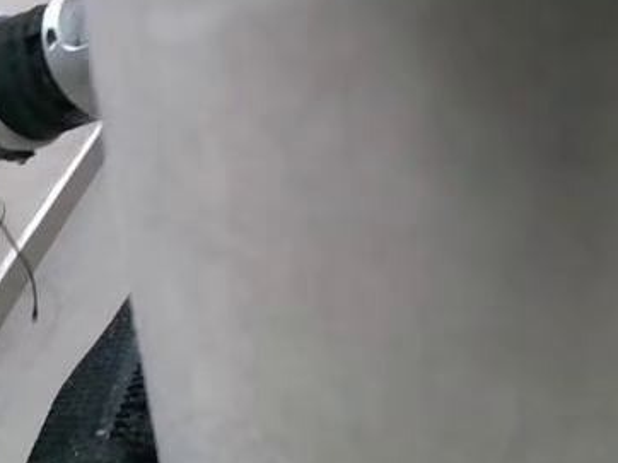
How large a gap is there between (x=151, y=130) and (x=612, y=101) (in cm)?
3.4

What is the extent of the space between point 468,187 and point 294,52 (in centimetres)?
1.5

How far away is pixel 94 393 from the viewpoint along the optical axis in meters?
0.069

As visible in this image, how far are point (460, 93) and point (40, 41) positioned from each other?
299 mm

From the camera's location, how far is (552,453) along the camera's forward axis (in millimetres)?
59

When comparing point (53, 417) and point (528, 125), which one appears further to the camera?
point (53, 417)

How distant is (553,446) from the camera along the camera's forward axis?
0.059 metres

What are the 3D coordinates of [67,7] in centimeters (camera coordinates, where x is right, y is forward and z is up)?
(-10.9, 30.1, 10.0)

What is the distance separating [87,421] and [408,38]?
4.7 centimetres

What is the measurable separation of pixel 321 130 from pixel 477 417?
2.7 cm

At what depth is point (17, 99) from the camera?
312mm

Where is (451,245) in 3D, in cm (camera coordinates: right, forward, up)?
(1.0, 5.0, -0.1)

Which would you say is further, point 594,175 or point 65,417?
point 65,417

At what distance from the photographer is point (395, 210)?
5.0cm

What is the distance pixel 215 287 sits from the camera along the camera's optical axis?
57mm

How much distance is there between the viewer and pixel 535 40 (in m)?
0.043

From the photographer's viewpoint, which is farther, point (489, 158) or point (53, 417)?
point (53, 417)

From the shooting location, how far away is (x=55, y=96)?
312mm

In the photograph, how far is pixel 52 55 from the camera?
0.302m

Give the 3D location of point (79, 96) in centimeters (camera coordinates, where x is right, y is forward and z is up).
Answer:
(-10.6, 31.2, 6.2)

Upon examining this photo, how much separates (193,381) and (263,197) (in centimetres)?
2.0
